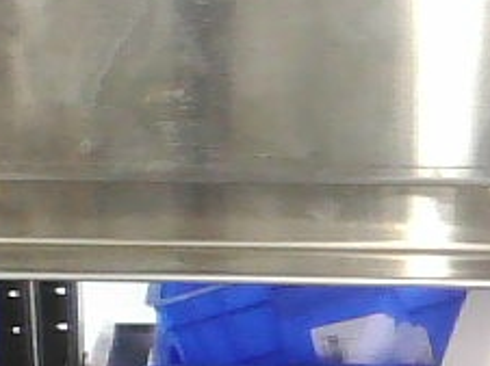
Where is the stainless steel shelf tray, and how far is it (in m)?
(482, 109), 0.293 m
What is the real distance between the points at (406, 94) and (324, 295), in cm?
63.7
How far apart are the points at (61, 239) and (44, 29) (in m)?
0.08
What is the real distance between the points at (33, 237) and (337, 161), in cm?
10.3
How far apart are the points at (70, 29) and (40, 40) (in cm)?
0.9
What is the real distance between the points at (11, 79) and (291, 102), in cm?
7.8
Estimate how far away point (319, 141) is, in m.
0.30
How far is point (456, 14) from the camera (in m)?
0.29
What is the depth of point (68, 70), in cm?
29.8
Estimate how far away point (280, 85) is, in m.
0.29
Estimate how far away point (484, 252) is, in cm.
33.4
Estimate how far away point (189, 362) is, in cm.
96.4
